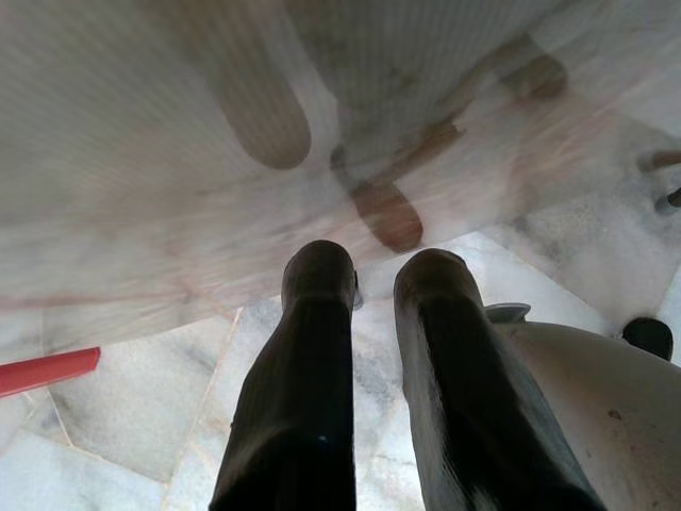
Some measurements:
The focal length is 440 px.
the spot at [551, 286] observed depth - 62.8 cm
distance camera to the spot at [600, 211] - 62.7 cm
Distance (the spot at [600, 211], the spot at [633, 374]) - 54.3 cm
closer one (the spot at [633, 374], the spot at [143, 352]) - The spot at [633, 374]
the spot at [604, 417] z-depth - 15.1 cm
